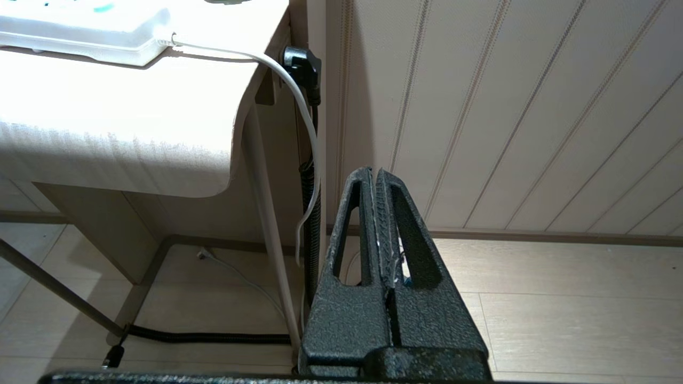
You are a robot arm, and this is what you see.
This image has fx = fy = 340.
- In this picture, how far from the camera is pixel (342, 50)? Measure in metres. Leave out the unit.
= 0.503
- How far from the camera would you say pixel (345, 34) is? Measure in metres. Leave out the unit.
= 0.483
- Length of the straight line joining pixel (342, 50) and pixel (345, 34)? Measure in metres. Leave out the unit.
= 0.025
